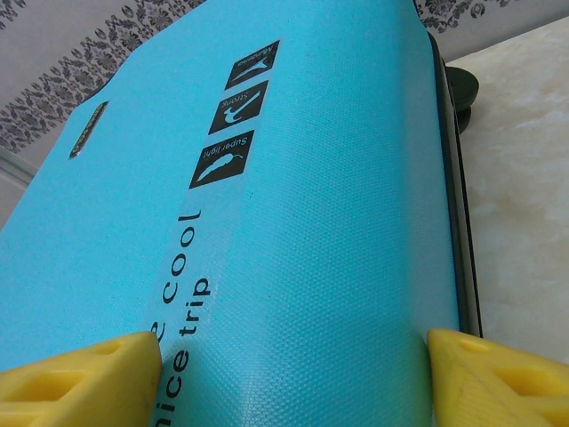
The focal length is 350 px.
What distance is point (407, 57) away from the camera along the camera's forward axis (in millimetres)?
145

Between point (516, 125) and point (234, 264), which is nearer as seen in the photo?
point (234, 264)

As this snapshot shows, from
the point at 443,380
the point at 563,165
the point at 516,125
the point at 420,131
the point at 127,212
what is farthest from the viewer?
the point at 516,125

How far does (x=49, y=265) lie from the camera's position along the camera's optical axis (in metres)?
0.181

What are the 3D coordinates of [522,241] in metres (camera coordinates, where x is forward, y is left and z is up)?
(0.260, -0.178, -0.018)

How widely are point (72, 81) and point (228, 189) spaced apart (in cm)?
55.0

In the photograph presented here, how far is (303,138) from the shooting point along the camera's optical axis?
11.2 cm

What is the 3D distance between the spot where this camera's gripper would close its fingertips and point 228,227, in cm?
4.0

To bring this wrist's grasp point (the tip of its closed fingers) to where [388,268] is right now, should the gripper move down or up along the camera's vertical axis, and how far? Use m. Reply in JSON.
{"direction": "up", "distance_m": 0.022}

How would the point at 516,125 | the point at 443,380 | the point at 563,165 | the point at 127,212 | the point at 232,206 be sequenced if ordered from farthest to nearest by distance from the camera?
the point at 516,125 → the point at 563,165 → the point at 127,212 → the point at 232,206 → the point at 443,380

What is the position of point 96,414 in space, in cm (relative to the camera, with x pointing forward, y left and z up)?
(6.5, 3.5, -3.7)

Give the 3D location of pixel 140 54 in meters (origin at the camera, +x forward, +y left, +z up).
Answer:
(0.284, 0.118, 0.133)

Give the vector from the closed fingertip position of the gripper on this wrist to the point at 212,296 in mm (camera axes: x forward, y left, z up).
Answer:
(4, 21, 13)

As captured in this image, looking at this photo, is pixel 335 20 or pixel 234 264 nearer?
pixel 234 264

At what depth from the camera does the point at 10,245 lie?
23.4cm

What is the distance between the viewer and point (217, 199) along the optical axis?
12.0cm

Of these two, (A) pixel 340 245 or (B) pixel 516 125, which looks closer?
(A) pixel 340 245

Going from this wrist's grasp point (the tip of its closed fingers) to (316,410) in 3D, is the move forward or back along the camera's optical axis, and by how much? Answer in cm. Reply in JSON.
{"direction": "back", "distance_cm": 1.9}

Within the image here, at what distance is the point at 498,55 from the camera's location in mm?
372

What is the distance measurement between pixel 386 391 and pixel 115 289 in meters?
0.105

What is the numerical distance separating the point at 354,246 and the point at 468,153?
0.288 metres

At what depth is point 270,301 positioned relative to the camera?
8.8cm

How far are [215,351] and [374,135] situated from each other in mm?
80

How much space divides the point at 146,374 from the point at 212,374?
0.055ft

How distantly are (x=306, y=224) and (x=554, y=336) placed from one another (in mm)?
219

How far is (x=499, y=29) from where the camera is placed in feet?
1.236

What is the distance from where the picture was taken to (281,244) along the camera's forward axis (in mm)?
95
